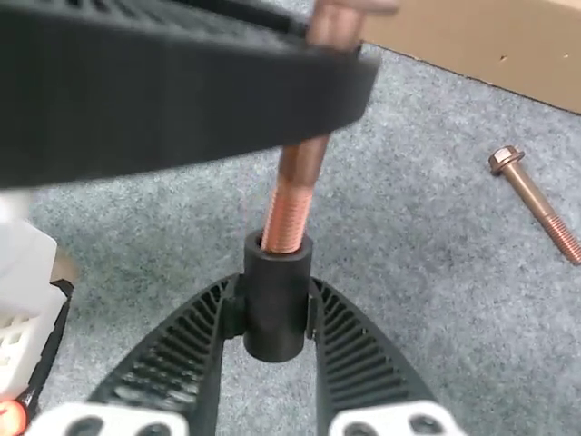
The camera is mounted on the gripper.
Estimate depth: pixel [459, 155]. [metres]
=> ~0.256 m
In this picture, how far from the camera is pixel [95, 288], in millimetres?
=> ~227 mm
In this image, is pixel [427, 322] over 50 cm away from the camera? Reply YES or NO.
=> NO
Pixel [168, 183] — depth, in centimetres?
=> ~25.3 cm
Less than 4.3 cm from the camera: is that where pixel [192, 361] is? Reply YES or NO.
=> NO
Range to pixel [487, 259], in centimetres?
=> ~23.0 cm
